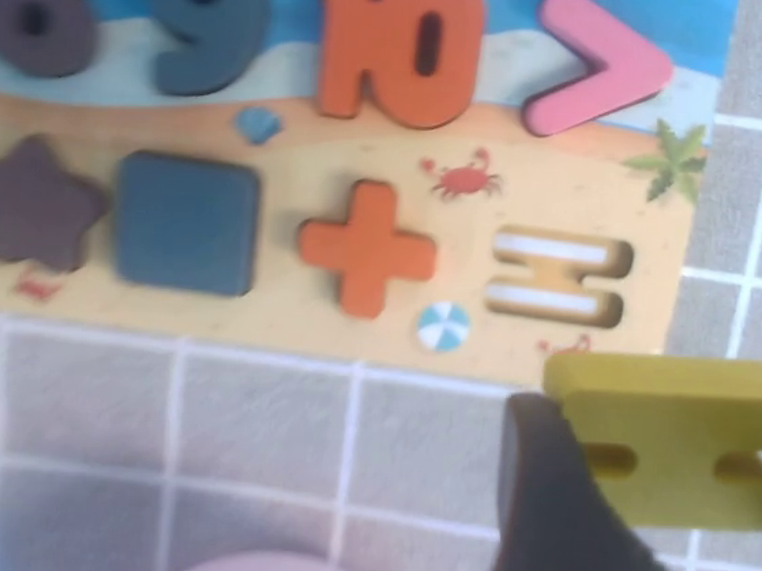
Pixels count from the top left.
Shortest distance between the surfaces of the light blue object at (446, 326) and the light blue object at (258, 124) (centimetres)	5.9
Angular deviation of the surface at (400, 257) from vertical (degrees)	88
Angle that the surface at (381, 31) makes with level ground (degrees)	2
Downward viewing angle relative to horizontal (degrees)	78
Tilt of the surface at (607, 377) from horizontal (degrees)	89
